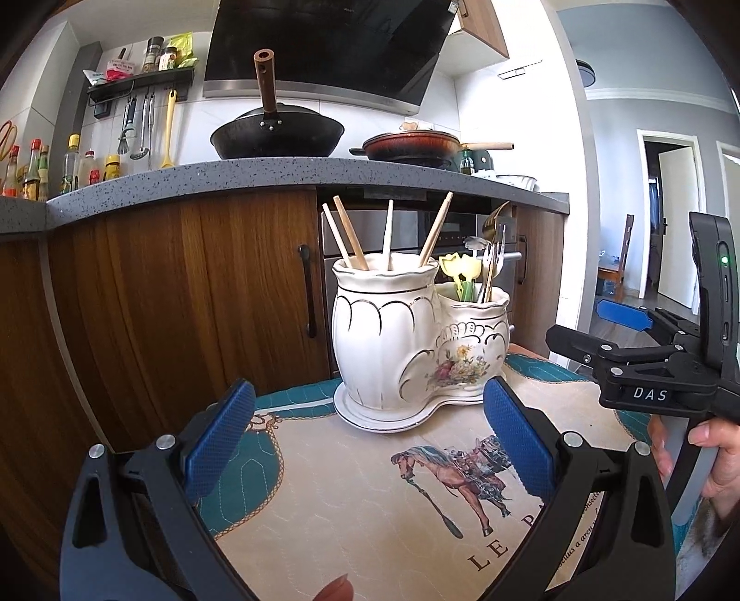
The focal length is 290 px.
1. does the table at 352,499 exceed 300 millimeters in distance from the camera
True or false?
false
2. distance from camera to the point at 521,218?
751 millimeters
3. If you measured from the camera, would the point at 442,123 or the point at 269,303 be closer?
the point at 269,303
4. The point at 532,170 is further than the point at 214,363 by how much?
596 millimeters
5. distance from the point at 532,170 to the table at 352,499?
1325 millimeters
